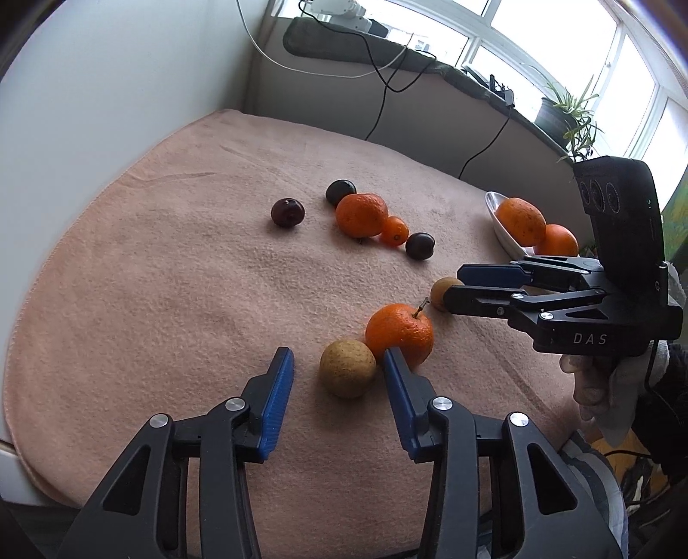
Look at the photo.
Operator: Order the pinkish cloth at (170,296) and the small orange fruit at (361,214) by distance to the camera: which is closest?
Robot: The pinkish cloth, it seems.
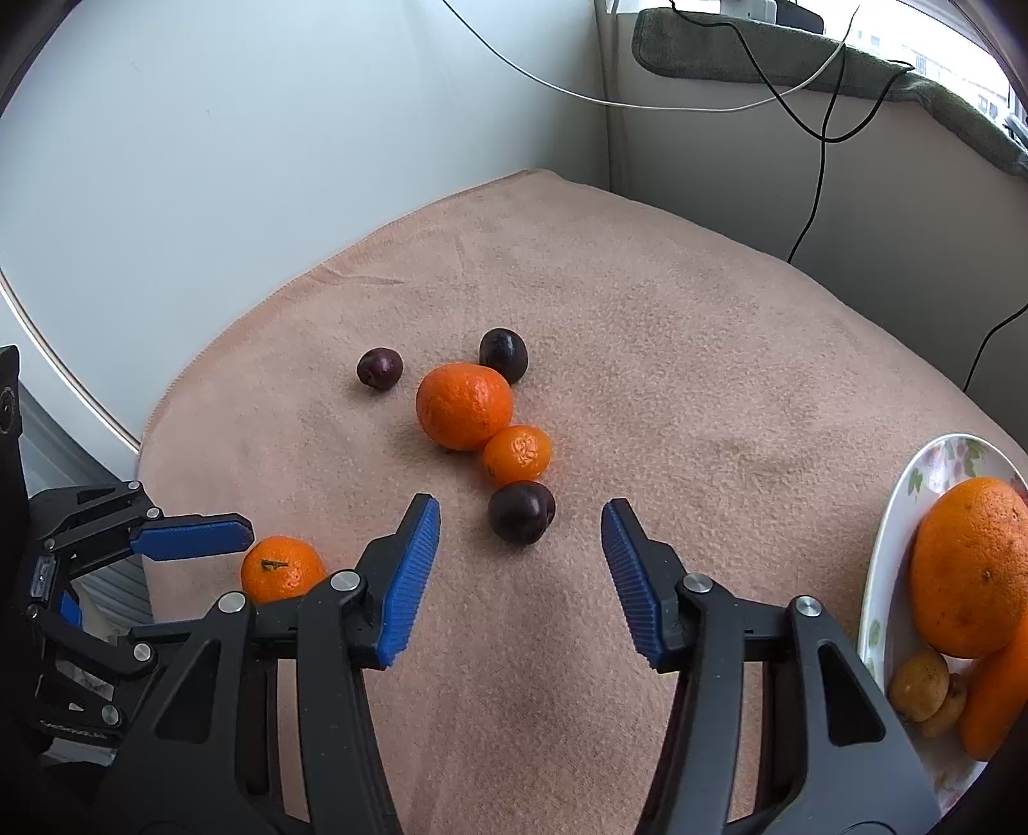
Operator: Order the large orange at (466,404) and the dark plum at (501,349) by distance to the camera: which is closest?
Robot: The large orange, it seems.
